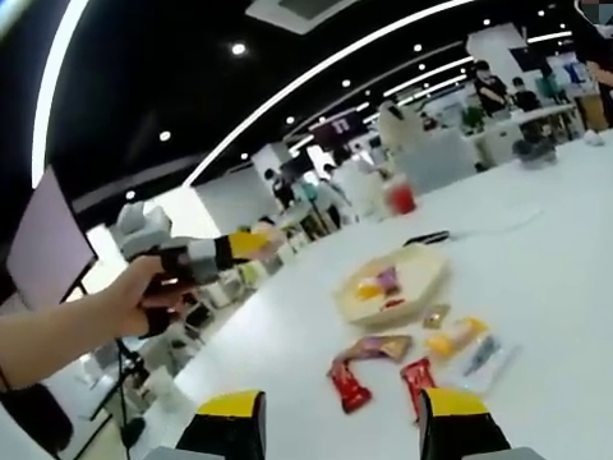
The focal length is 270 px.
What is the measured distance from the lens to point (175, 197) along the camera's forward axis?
203.93 inches

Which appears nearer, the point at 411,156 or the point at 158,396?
the point at 158,396

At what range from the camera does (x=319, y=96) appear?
5235mm

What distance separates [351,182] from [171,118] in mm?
3403

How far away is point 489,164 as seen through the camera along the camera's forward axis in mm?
2376

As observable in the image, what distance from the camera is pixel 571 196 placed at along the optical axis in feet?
1.131

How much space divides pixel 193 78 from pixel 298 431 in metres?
3.544

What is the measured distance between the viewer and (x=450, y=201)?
74.8 centimetres

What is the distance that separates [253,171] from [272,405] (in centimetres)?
576.6

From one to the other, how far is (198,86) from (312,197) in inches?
95.02

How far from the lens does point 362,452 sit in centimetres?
18.4

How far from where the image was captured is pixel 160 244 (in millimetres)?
291

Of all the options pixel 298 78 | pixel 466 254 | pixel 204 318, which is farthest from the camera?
pixel 298 78

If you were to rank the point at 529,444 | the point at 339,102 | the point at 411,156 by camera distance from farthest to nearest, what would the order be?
the point at 339,102, the point at 411,156, the point at 529,444

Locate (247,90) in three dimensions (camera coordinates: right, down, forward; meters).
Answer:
(-0.955, -2.145, 3.686)

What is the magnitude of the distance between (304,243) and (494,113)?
3422 millimetres

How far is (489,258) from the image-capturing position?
0.358m

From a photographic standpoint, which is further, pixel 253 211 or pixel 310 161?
pixel 253 211

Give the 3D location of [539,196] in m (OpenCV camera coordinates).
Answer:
(0.504, -0.097, 0.431)

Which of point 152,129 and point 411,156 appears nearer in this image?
point 411,156

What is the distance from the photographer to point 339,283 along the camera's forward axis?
2.095 feet

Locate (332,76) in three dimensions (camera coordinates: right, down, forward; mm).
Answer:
(401, -3023, 4661)

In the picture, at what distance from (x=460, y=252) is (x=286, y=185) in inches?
163.83
